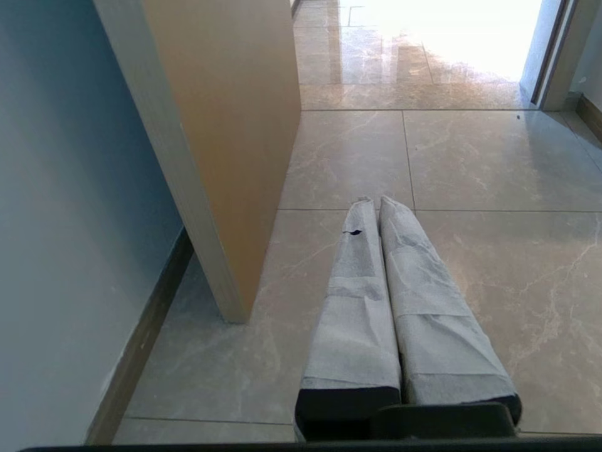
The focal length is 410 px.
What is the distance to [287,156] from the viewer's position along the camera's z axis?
135.6 centimetres

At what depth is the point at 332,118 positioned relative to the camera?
159.3 cm

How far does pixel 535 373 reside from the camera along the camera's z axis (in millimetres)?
756

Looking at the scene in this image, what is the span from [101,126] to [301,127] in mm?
887

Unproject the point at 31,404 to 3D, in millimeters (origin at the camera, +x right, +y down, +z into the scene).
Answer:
(-375, 250, 605)

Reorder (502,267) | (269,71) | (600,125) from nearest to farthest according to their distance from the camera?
1. (502,267)
2. (269,71)
3. (600,125)

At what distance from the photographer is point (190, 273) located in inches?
41.40

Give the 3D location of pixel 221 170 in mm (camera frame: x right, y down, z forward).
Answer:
(-138, -98, 743)

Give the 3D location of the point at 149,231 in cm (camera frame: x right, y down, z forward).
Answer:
(-32.5, 1.2, 92.1)

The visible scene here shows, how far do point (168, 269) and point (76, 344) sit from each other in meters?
0.313

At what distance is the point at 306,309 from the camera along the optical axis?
36.67 inches

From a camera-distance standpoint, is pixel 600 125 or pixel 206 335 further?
pixel 600 125

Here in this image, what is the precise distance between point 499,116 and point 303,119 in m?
0.750

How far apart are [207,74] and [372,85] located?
1.254 m

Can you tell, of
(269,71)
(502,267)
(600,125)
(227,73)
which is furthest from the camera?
(600,125)

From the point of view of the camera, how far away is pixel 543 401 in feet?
2.348

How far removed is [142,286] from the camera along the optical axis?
89.1cm

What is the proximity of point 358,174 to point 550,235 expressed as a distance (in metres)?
0.582

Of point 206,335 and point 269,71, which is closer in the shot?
point 206,335

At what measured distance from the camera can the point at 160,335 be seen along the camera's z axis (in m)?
0.922

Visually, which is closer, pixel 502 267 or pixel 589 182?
pixel 502 267

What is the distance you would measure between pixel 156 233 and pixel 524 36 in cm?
217.1

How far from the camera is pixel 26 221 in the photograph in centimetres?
60.1
